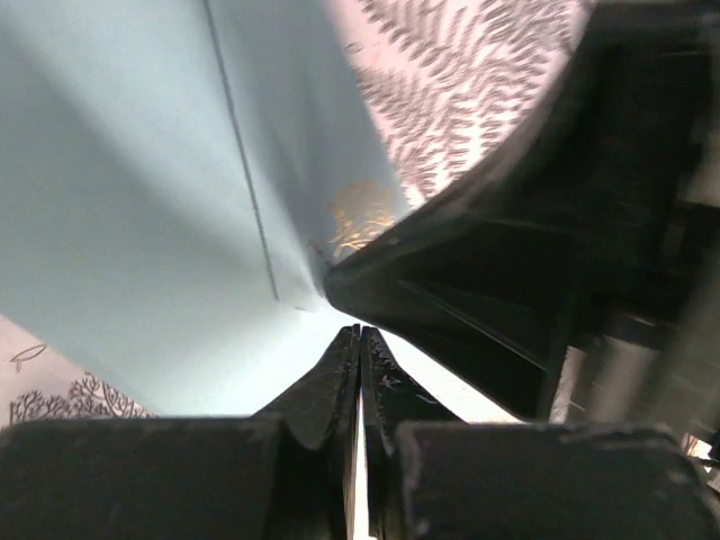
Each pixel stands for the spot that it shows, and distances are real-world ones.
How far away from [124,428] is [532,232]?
0.087m

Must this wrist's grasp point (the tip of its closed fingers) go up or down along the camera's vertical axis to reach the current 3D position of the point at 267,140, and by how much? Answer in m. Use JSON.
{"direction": "up", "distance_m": 0.057}

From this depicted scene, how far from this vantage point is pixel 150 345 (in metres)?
0.139

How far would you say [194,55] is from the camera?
0.117 meters

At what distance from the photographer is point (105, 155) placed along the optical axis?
11.3 centimetres

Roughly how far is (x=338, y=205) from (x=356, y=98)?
3.4 cm

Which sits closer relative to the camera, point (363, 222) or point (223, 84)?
point (223, 84)

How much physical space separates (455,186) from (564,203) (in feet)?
0.122

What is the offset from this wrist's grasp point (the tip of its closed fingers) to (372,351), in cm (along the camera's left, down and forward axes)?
(-0.3, -0.1, -3.4)

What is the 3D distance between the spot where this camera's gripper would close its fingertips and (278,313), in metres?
0.031

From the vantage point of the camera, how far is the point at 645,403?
0.089 metres

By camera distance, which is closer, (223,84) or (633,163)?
(633,163)

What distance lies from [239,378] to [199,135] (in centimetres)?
8.0

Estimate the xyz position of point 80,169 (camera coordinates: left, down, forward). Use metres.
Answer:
(0.064, -0.023, 0.111)

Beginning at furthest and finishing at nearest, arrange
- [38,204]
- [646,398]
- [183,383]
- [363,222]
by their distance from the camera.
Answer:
[363,222] > [183,383] > [38,204] > [646,398]

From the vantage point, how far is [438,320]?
14.0 cm

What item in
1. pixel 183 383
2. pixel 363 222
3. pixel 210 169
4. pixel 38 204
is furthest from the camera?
pixel 363 222

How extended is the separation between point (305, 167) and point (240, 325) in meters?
0.054

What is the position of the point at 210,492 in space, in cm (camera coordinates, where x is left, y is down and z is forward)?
(1.0, 1.4, 3.1)

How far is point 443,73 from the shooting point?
16.7 cm

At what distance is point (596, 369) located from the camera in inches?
3.63

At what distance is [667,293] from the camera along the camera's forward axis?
0.083 meters

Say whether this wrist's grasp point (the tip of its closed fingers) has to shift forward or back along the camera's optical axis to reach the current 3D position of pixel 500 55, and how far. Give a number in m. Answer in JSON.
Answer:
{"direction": "forward", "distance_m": 0.032}

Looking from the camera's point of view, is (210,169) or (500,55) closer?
(210,169)

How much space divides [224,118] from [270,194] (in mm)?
26

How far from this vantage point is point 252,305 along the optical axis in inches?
6.09

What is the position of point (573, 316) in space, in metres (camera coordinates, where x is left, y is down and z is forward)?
(-0.043, 0.009, 0.097)
